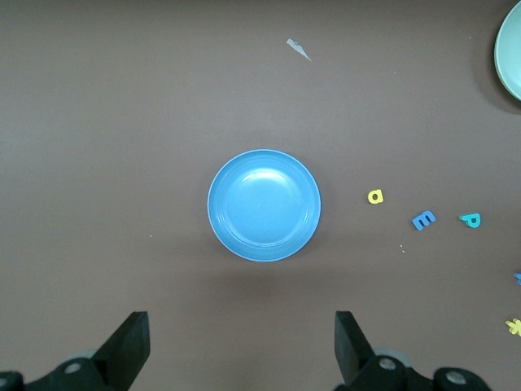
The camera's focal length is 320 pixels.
(1) End effector frame, image vertical: up or down toward the blue plate at (x=263, y=195)?
a) up b) down
Solution: a
(2) For alignment with the blue plate at (x=263, y=195), what lateral step should the arm take?
Solution: 1.0 cm to the right
(3) Robot, how far forward along the gripper's axis is the blue plate at (x=263, y=195) from your fingertips?
a) 10.1 cm b) 40.8 cm c) 20.3 cm d) 82.1 cm
Solution: b
